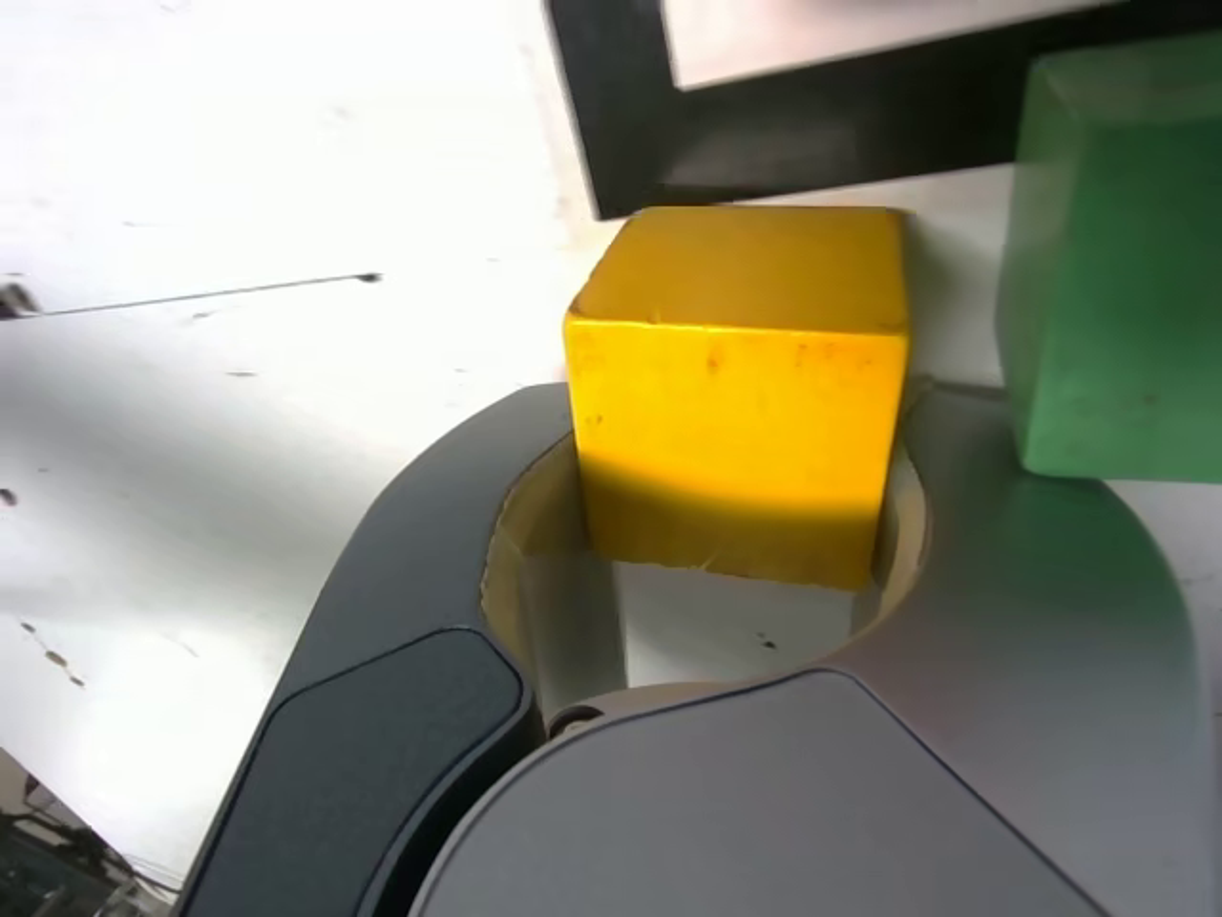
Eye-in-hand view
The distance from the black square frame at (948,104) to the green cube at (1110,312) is 0.04 metres.
